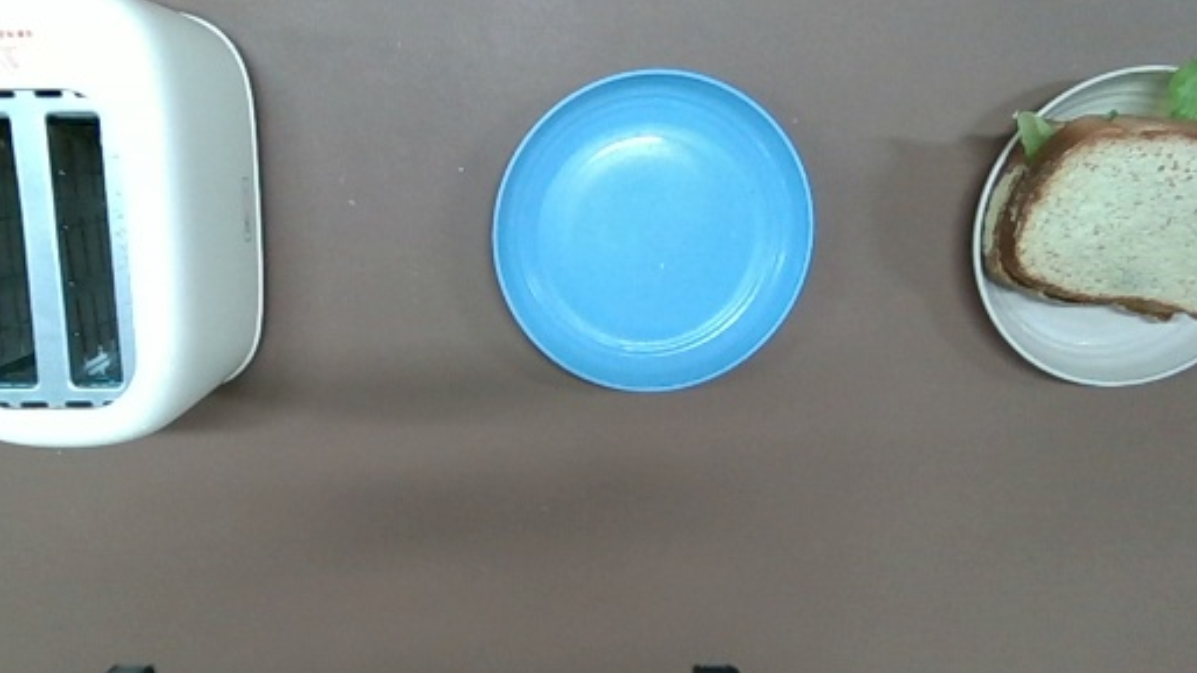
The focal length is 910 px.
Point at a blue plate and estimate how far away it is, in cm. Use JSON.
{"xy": [655, 206], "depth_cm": 57.3}
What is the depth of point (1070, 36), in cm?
55.7
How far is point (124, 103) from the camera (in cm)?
41.0
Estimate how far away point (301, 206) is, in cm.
57.9
